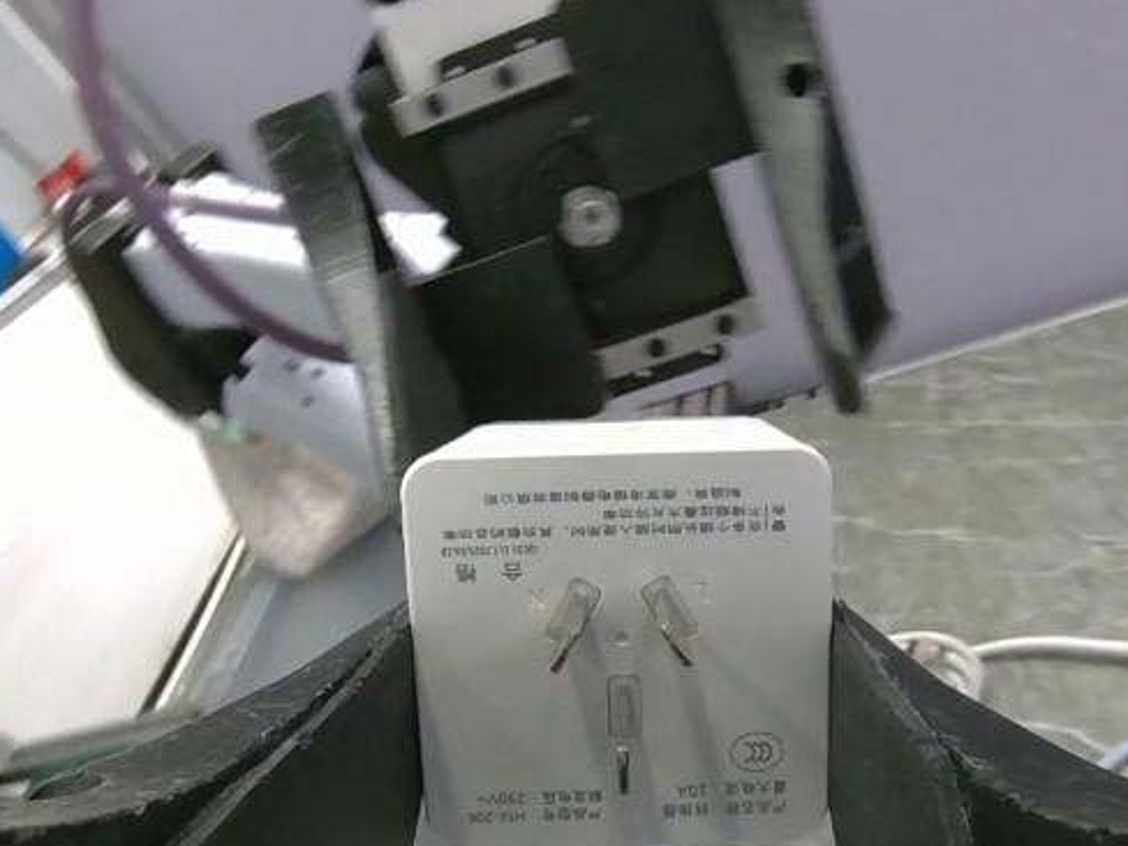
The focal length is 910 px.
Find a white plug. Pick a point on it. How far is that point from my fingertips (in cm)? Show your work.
Where the fingertips would meet: at (627, 618), depth ≈ 14.9 cm
White plug: at (620, 581), depth ≈ 12.5 cm
Forward = object depth − fingertip depth = 12.5 − 14.9 = -2.4 cm
Right of the fingertips ≈ 0.0 cm
Down from the fingertips ≈ -0.8 cm
Straight-line distance = √(forward² + right² + down²) = √((-2.4)² + 0.0² + (-0.8)²) = 2.5 cm
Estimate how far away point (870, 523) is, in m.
0.64
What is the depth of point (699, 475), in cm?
12.4
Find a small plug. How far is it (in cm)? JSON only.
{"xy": [676, 620], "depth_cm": 12.4}
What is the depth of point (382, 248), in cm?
21.8
